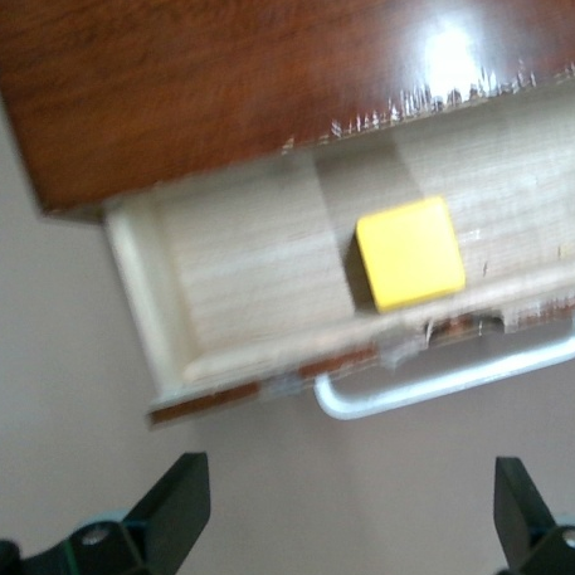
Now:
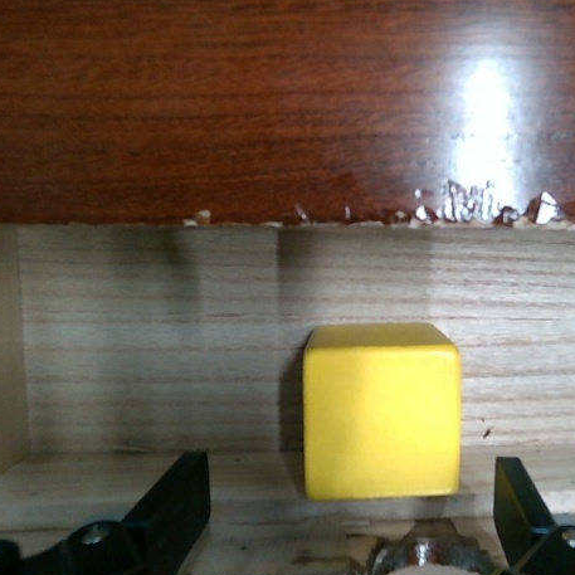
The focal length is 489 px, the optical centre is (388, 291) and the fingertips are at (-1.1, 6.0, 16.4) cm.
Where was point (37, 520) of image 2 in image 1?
[230, 365]
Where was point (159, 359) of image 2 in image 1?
[266, 272]
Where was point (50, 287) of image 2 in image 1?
[192, 244]
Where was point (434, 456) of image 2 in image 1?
[447, 265]
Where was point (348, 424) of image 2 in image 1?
[392, 258]
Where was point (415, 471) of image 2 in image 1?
[438, 276]
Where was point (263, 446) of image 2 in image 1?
[344, 311]
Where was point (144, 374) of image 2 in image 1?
[259, 284]
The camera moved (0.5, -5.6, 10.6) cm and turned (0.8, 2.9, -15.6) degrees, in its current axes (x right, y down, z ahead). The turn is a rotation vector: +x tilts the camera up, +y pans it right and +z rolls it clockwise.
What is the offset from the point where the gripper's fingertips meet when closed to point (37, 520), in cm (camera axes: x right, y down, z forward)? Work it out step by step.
Match in image 1: (230, 365)
Lens distortion: small
Corrected for the turn = (230, 365) rotated by (-0.8, -2.9, 15.6) degrees = (187, 324)
Disparity in y = 324 - 520 = -196 px
Pixels from centre = 324 - 291 = 33 px
Depth = (focal length × move down - pixels from centre × move ahead) / disparity = (489 × (-5.6) - 33 × 10.6) / (-196) = (-2738.4 - 349.8) / (-196) = -3088.2 / (-196) = 15.8 cm
Right of the camera ≈ -11.5 cm
Down from the camera ≈ 7.5 cm
From the fingertips = (right, down, depth) - fingertips = (-11.5, 7.5, 15.8) - (-1.1, 6.0, 16.4) = (-10.4, 1.5, -0.6) cm
Between the fingers? no
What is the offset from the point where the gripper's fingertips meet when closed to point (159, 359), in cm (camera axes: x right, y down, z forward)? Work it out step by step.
Match in image 1: (266, 272)
Lens distortion: small
Corrected for the turn = (266, 272) rotated by (-0.8, -2.9, 15.6) degrees = (249, 243)
Disparity in y = 243 - 359 = -116 px
Pixels from centre = 243 - 291 = -48 px
Depth = (focal length × move down - pixels from centre × move ahead) / disparity = (489 × (-5.6) - (-48) × 10.6) / (-116) = (-2738.4 - (-508.8)) / (-116) = -2229.6 / (-116) = 19.2 cm
Right of the camera = (x - centre x) × depth / focal length = (159 - 388) × 19.2 / 489 = -9.0 cm
Down from the camera = (y - centre y) × depth / focal length = (359 - 291) × 19.2 / 489 = 2.7 cm
From the fingertips = (right, down, depth) - fingertips = (-9.0, 2.7, 19.2) - (-1.1, 6.0, 16.4) = (-7.9, -3.3, 2.8) cm
Between the fingers? no
